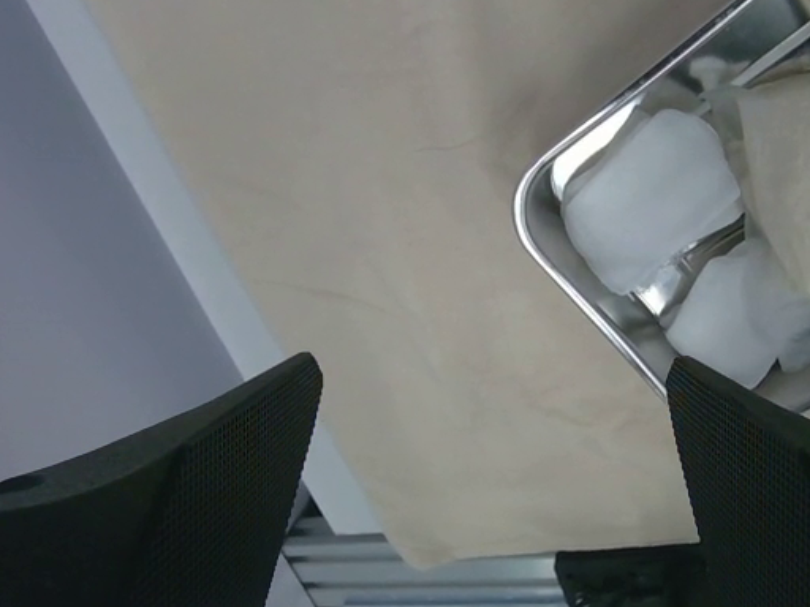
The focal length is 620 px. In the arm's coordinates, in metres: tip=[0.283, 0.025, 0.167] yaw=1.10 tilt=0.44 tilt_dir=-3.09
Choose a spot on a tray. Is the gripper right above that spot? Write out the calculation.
Tray: at (777, 30)
Spot straight below the gripper: (573, 176)
Offset right in the image ≈ 0.075 m
Offset up in the image ≈ 0.064 m
Image right, in the arm's axes = (cos(yaw), sin(yaw)) = (cos(1.10), sin(1.10)) = (0.454, 0.891)
Image up, in the arm's axes = (-sin(yaw), cos(yaw)) = (-0.891, 0.454)
Move = offset right × image right + offset up × image up = 0.075 × (0.454, 0.891) + 0.064 × (-0.891, 0.454) = (-0.023, 0.096) m
Target = tip + move = (0.283, 0.025) + (-0.023, 0.096) = (0.260, 0.121) m
Length of the move = √((-0.023)² + 0.096²) = 0.099 m
Lined up (within 0.02 m)? 0.099 ≥ 0.02, so no
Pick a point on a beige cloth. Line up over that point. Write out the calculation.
Beige cloth: at (355, 70)
Spot straight below the gripper: (573, 176)
Offset right in the image ≈ -0.101 m
Offset up in the image ≈ 0.043 m
Image right, in the arm's axes = (cos(yaw), sin(yaw)) = (cos(1.10), sin(1.10)) = (0.454, 0.891)
Image up, in the arm's axes = (-sin(yaw), cos(yaw)) = (-0.891, 0.454)
Move = offset right × image right + offset up × image up = -0.101 × (0.454, 0.891) + 0.043 × (-0.891, 0.454) = (-0.084, -0.070) m
Target = tip + move = (0.283, 0.025) + (-0.084, -0.070) = (0.199, -0.045) m
Length of the move = √((-0.084)² + (-0.070)²) = 0.109 m
Lined up to begin with (within 0.02 m)? 0.109 ≥ 0.02, so no
